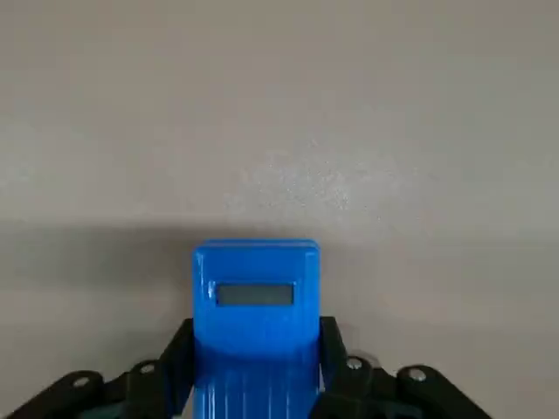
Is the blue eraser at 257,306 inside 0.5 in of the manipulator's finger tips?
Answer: no
